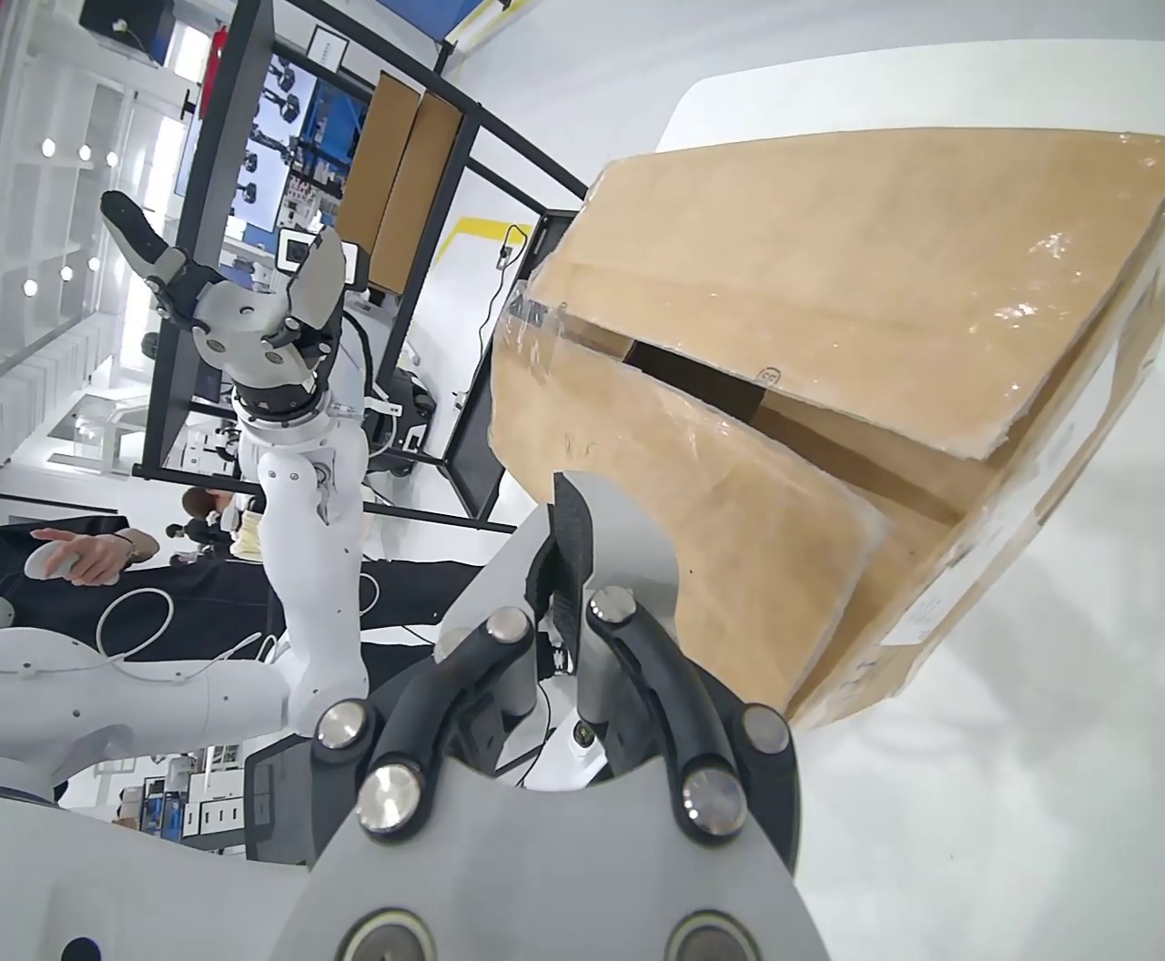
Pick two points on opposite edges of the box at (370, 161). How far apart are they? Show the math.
True size ≈ 6.6 cm
Edges: (354, 156), (397, 169)
Apparent size = √((397 − 354)² + (169 − 156)²) = 45 px
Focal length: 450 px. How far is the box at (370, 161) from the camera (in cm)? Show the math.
Distance from the camera = focal length × true size / apparent size = 450 × 6.6 / 45 = 66.0 cm
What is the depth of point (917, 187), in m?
0.157
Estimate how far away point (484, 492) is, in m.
0.999
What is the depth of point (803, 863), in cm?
29.0
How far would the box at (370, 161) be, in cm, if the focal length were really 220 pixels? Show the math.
Distance from the camera = focal length × true size / apparent size = 220 × 6.6 / 45 = 32.3 cm
